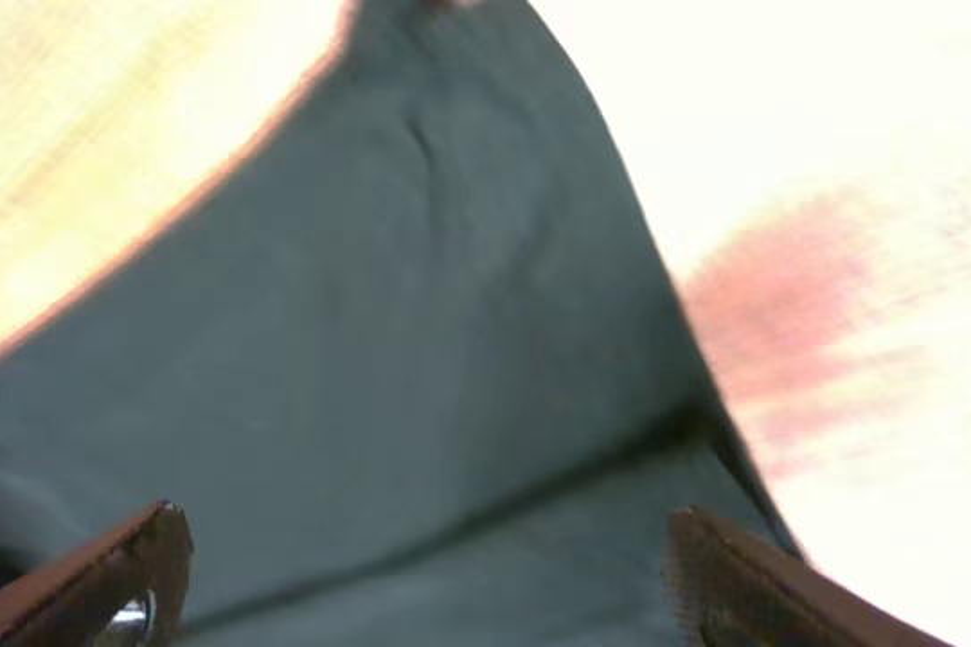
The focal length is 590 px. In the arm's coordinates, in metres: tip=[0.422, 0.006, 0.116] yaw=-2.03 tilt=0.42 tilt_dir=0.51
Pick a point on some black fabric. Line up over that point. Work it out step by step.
Black fabric: at (383, 367)
Spot straight below the gripper: (544, 356)
Offset right in the picture ≈ -0.063 m
Offset up in the picture ≈ -0.011 m
Picture right, in the arm's axes = (cos(yaw), sin(yaw)) = (cos(-2.03), sin(-2.03)) = (-0.443, -0.896)
Picture up, in the arm's axes = (-sin(yaw), cos(yaw)) = (0.896, -0.443)
Move = offset right · picture right + offset up · picture up = -0.063 · (-0.443, -0.896) + (-0.011) · (0.896, -0.443) = (0.018, 0.061) m
Goal = tip + move = (0.422, 0.006) + (0.018, 0.061) = (0.440, 0.067) m
Distance to move = √(0.018² + 0.061²) = 0.064 m
Already lined up (within 0.02 m)? 0.064 ≥ 0.02, so no
